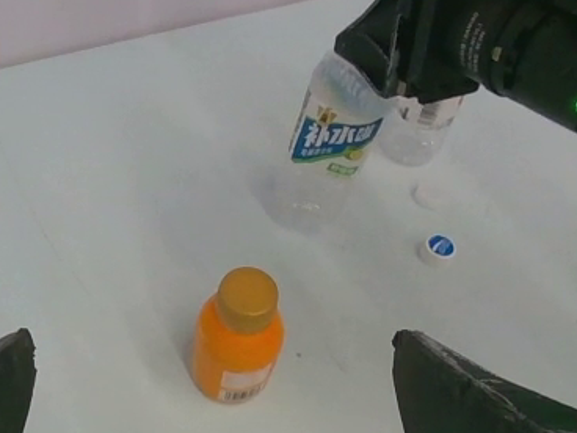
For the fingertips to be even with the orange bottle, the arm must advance 15 cm.
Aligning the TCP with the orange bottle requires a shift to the right.
